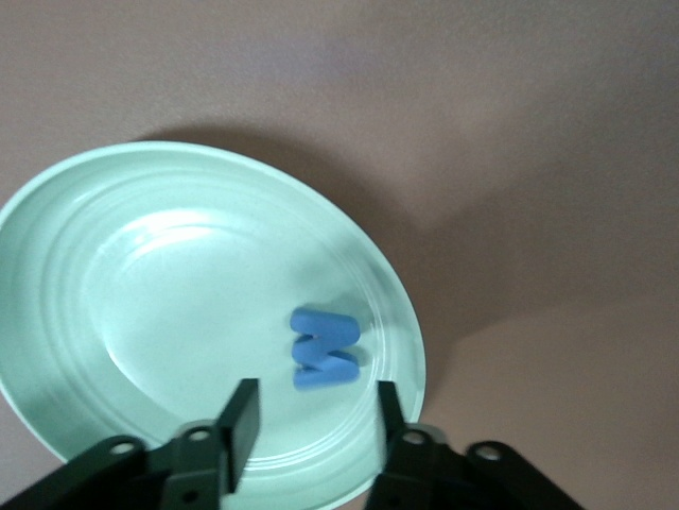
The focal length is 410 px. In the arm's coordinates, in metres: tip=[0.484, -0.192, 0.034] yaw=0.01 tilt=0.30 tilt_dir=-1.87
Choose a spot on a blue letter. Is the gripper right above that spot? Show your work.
Blue letter: pixel (326, 349)
Spot straight below the gripper: (326, 369)
Gap right in the picture: about 0.000 m
Gap up in the picture: about 0.012 m
Picture right, in the arm's axes = (cos(yaw), sin(yaw)) = (cos(0.01), sin(0.01)) = (1.000, 0.010)
Picture up, in the arm's axes = (-sin(yaw), cos(yaw)) = (-0.010, 1.000)
Move = gap right * picture right + gap up * picture up = 0.000 * (1.000, 0.010) + 0.012 * (-0.010, 1.000) = (0.000, 0.012) m
Goal = tip + move = (0.484, -0.192) + (0.000, 0.012) = (0.484, -0.180) m
Length of the move = sqrt(0.000^2 + 0.012^2) = 0.012 m
Lined up (within 0.02 m)? 0.012 < 0.02, so yes
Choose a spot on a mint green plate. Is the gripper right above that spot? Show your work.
Mint green plate: pixel (160, 320)
Spot straight below the gripper: (326, 369)
Gap right in the picture: about -0.082 m
Gap up in the picture: about 0.020 m
Picture right, in the arm's axes = (cos(yaw), sin(yaw)) = (cos(0.01), sin(0.01)) = (1.000, 0.010)
Picture up, in the arm's axes = (-sin(yaw), cos(yaw)) = (-0.010, 1.000)
Move = gap right * picture right + gap up * picture up = -0.082 * (1.000, 0.010) + 0.020 * (-0.010, 1.000) = (-0.082, 0.019) m
Goal = tip + move = (0.484, -0.192) + (-0.082, 0.019) = (0.402, -0.173) m
Length of the move = sqrt((-0.082)^2 + 0.019^2) = 0.084 m
Lined up (within 0.02 m)? 0.084 >= 0.02, so no
